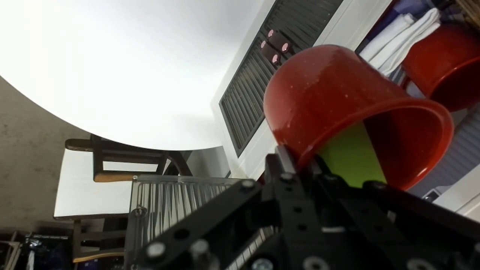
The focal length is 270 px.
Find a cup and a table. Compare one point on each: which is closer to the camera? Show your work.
Cup: pixel (330, 90), depth ≈ 14.9 cm
Table: pixel (123, 71), depth ≈ 65.5 cm
Compare the depths: 14.9 < 65.5
Answer: cup
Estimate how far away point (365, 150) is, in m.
0.18
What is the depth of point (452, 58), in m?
0.32
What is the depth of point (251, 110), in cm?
56.9
